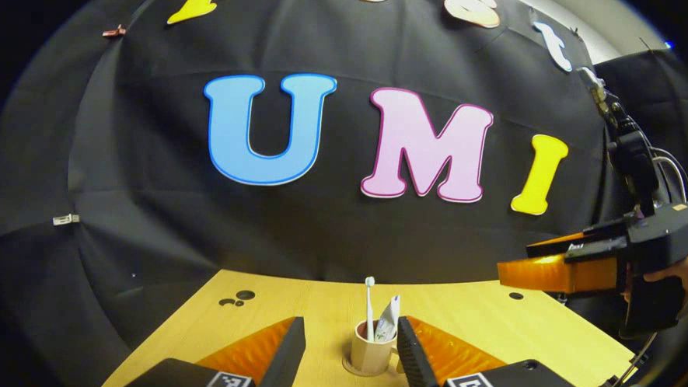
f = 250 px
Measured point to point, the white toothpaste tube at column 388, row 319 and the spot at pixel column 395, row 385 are 15.9 cm apart.
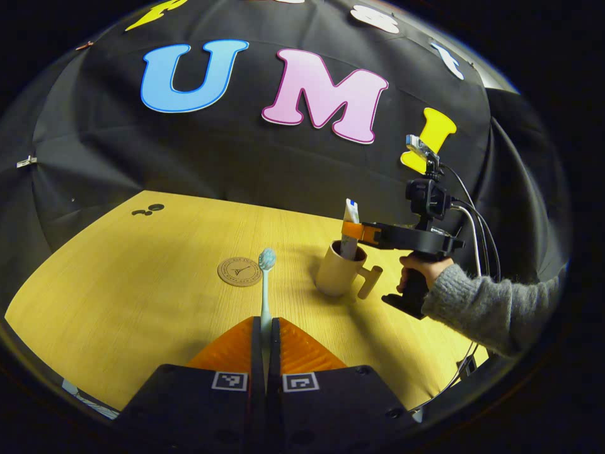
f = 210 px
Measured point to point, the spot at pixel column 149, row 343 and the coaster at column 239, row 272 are 24.4 cm apart.
